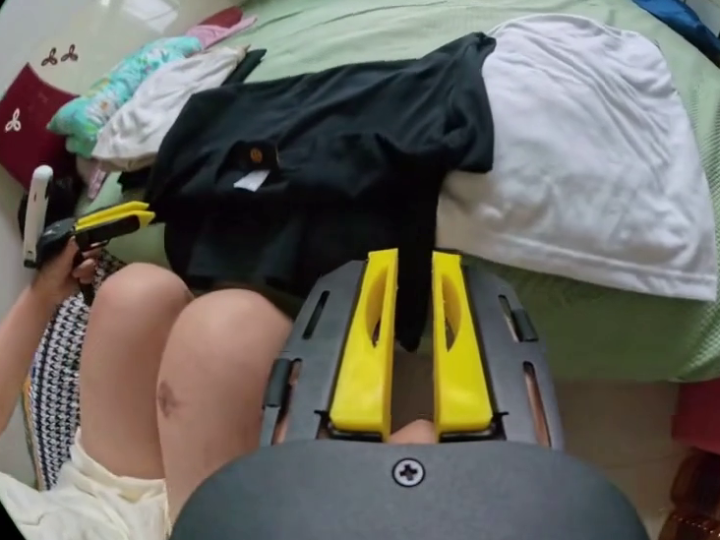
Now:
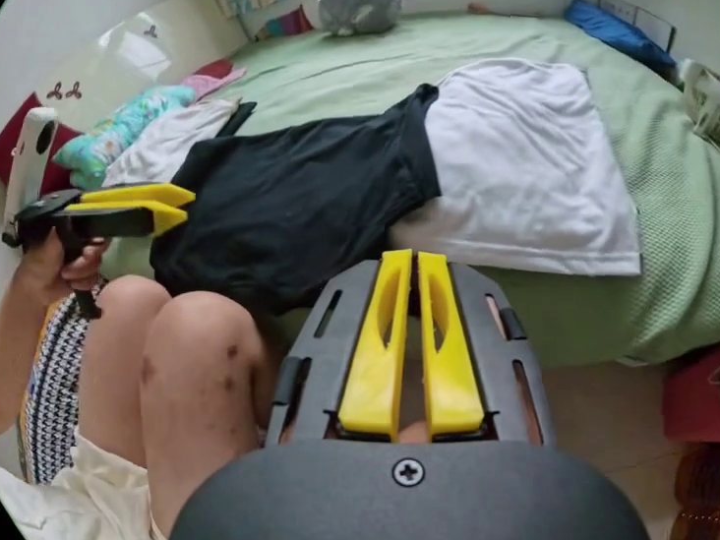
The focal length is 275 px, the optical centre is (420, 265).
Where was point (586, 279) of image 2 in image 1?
[660, 299]
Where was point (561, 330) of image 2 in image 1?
[620, 349]
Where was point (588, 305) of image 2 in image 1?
[654, 326]
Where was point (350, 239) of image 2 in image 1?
[383, 223]
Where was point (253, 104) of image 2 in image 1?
[262, 51]
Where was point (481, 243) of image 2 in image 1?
[555, 246]
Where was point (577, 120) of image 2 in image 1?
[659, 103]
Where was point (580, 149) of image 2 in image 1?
[664, 139]
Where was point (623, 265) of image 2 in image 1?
[702, 289]
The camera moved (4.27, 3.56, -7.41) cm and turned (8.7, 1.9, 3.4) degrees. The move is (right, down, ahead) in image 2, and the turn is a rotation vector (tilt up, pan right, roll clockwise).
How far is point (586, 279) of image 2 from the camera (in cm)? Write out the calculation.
Match in image 1: (660, 299)
Lens distortion: too large to triangulate
Depth ≈ 29.4 cm
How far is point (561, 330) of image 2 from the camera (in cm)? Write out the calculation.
Match in image 1: (620, 349)
Lens distortion: too large to triangulate
Depth ≈ 31.3 cm
